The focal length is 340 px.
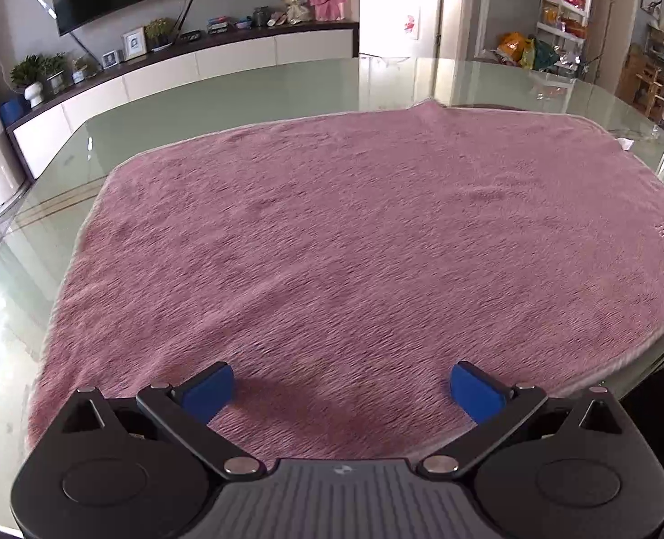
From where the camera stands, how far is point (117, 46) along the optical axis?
1272mm

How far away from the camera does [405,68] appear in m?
0.53

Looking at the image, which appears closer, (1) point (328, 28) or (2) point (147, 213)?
(2) point (147, 213)

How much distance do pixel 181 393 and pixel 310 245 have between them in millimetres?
135

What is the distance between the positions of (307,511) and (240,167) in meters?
0.28

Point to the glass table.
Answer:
[231, 92]

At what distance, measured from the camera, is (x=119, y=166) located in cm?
31.7

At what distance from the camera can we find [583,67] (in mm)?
1697

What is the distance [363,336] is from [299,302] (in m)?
0.04

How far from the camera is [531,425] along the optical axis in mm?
73

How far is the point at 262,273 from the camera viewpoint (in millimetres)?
201

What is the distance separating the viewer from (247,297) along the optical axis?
0.19m

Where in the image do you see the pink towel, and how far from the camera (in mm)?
(352, 255), 209 mm

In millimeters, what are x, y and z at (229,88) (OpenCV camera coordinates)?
(-165, -291, 472)

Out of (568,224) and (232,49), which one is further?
(232,49)

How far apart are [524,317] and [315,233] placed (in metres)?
0.14

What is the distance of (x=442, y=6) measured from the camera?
1707mm

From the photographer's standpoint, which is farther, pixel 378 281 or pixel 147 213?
pixel 147 213

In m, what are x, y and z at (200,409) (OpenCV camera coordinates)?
(-0.046, 0.048, 0.104)
